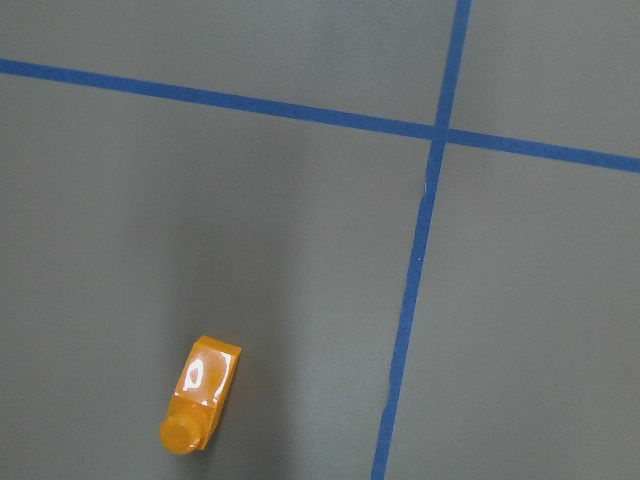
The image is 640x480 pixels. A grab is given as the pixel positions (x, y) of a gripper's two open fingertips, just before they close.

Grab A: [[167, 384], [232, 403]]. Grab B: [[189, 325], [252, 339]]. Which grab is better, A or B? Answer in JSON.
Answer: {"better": "A", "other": "slips"}

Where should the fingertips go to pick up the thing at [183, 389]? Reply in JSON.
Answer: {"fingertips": [[162, 380], [237, 404]]}

